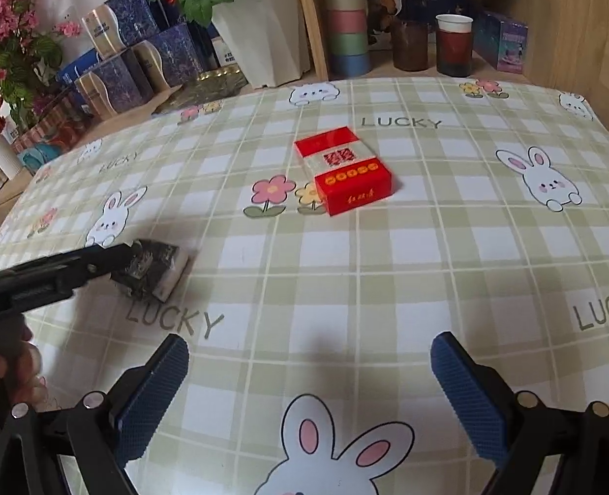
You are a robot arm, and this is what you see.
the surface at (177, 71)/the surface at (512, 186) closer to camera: The surface at (512, 186).
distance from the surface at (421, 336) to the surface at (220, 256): 16.2 centimeters.
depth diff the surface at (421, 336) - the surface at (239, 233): -8.0 centimeters.
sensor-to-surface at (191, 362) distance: 18.6 centimeters.
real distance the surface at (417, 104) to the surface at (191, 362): 37.0 centimeters.
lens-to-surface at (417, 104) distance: 33.3 centimeters.
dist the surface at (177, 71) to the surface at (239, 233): 64.9 centimeters.
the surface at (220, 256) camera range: 23.8 centimeters.
